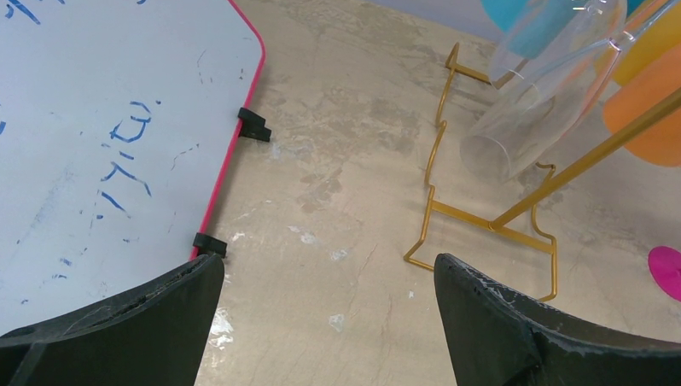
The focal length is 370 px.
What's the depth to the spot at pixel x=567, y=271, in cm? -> 43.4 cm
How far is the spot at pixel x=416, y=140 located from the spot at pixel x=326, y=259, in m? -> 0.208 m
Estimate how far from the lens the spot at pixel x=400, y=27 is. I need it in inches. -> 23.7 in
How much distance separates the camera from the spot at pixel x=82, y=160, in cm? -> 26.5 cm
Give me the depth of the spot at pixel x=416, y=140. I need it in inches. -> 19.3 in
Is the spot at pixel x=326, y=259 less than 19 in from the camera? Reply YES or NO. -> YES
